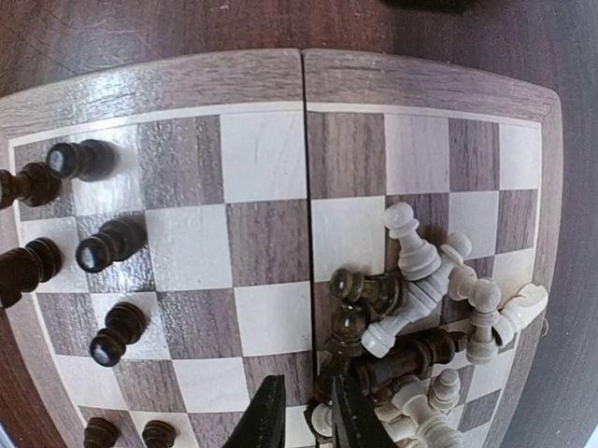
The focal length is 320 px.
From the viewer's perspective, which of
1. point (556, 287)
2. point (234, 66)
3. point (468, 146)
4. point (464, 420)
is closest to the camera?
point (234, 66)

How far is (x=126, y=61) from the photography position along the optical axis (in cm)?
11.3

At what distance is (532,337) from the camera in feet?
0.49

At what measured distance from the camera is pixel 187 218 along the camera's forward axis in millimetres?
105

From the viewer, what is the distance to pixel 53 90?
0.09m

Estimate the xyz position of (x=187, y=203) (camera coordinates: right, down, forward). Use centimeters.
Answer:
(-4.0, -0.6, 10.4)

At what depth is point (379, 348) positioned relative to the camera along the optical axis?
0.11m

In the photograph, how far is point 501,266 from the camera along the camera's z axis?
0.13m

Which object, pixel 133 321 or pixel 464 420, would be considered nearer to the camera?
pixel 133 321

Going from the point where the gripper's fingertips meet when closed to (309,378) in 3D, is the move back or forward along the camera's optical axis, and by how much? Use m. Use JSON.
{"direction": "forward", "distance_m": 0.032}

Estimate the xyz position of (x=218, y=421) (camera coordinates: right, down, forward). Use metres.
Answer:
(-0.039, 0.092, 0.122)

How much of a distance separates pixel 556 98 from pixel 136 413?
0.872 feet

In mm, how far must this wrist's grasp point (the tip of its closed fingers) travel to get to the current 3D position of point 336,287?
38

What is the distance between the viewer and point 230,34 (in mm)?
119

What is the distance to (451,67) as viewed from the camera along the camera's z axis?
4.39 inches

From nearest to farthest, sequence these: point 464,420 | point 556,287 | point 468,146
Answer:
point 468,146
point 464,420
point 556,287

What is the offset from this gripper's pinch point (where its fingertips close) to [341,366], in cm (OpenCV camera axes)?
(1.3, 0.1, 2.0)

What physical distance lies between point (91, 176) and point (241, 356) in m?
0.09

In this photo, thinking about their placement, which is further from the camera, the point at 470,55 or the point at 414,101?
the point at 470,55

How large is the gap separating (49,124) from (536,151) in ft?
0.71

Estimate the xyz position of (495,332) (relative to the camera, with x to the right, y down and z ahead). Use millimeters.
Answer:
(92, 53, 126)

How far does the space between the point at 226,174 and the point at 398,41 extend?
104 mm

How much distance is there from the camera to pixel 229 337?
115 millimetres

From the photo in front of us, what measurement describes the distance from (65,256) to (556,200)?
234mm

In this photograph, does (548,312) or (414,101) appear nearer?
(414,101)

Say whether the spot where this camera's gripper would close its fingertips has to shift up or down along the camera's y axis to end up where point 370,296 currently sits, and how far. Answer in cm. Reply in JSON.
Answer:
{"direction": "up", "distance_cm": 2.7}

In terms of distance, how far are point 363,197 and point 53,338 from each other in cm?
14.6
